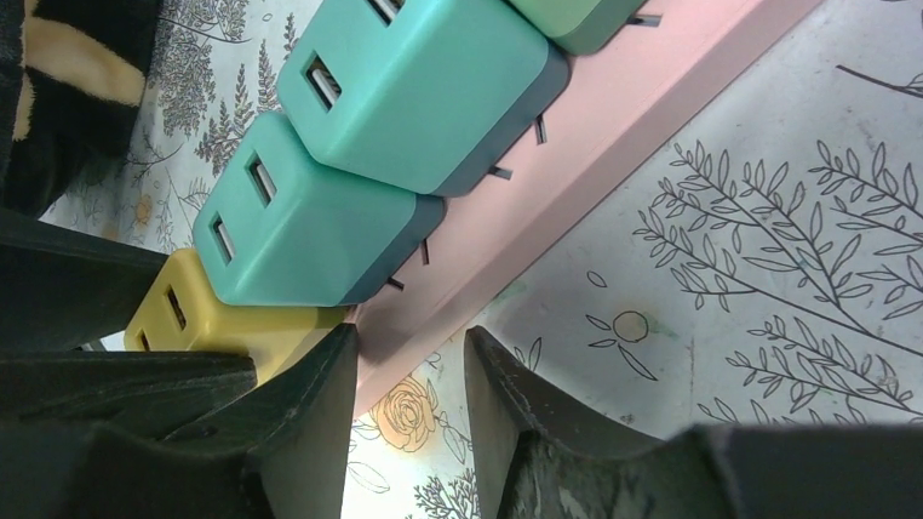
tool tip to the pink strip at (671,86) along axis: 11 mm
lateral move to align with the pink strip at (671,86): right: 51 mm
